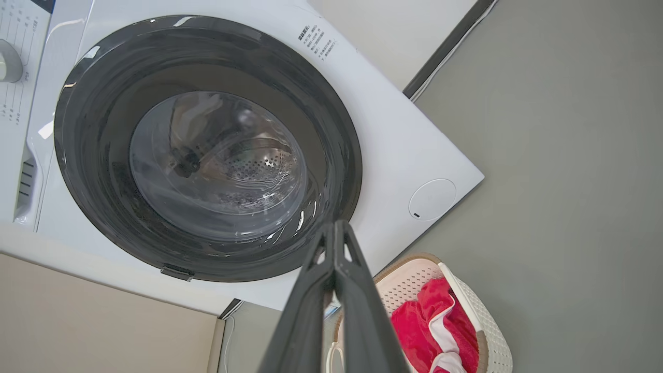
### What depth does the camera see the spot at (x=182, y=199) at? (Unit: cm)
48.1 cm

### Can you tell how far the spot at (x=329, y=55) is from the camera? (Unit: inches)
13.7 in

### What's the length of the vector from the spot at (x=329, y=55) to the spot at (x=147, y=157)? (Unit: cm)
33.3 cm

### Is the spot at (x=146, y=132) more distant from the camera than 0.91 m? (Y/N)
N

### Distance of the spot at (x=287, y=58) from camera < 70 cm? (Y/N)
Y

